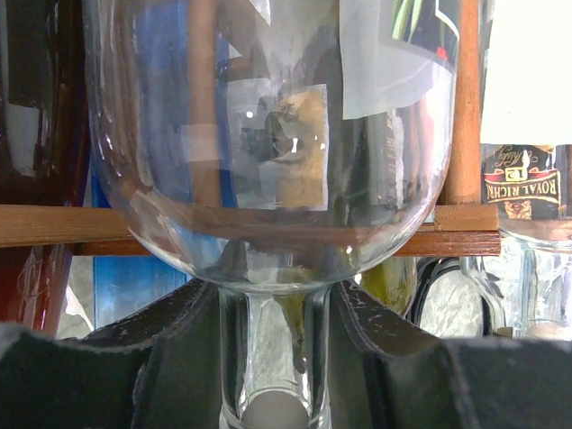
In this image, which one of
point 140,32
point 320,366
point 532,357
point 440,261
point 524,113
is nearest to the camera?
point 532,357

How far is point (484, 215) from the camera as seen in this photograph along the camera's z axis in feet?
0.417

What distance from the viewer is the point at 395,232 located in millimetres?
100

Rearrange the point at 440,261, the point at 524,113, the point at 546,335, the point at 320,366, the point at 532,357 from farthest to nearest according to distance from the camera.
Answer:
the point at 440,261 > the point at 524,113 > the point at 546,335 > the point at 320,366 > the point at 532,357

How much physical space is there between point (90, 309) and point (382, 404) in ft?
0.915

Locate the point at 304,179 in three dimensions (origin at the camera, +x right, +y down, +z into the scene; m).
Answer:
(0.004, -0.008, 0.089)

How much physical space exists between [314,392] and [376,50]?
0.319ft

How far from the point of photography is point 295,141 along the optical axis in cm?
8.7

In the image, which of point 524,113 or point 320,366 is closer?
point 320,366

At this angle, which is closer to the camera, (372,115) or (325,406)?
(372,115)

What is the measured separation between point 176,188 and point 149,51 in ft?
0.102

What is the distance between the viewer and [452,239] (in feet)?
0.426

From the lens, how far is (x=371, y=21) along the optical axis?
0.291ft

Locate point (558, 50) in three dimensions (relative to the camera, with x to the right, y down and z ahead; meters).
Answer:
(0.142, -0.085, 0.197)

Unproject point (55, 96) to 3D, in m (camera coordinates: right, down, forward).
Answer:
(-0.070, -0.036, 0.120)

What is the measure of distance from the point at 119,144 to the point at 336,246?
0.059m

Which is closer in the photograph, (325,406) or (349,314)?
(349,314)

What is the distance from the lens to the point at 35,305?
5.46 inches

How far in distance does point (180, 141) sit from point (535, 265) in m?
0.185

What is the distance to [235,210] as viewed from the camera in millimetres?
91

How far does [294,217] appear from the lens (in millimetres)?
91

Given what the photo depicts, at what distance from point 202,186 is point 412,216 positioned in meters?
0.054

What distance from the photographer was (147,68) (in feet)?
0.289
